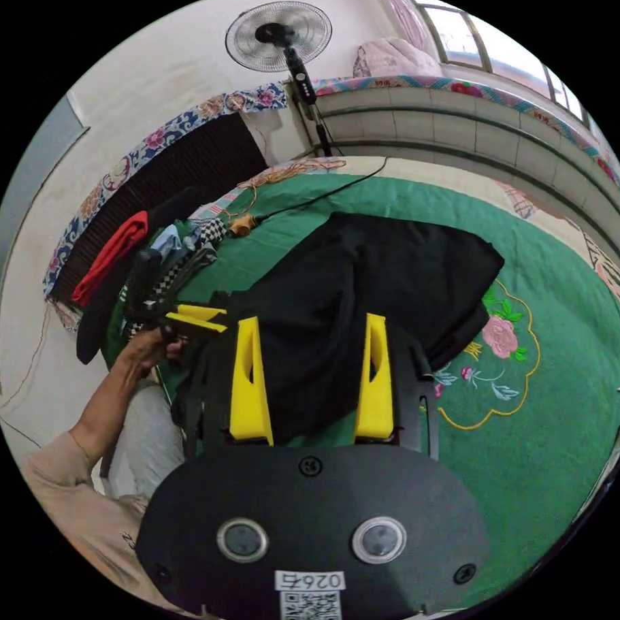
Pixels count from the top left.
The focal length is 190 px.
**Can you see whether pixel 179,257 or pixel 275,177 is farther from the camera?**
pixel 275,177

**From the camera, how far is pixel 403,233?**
29.6 centimetres

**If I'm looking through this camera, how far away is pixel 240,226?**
51.3 centimetres

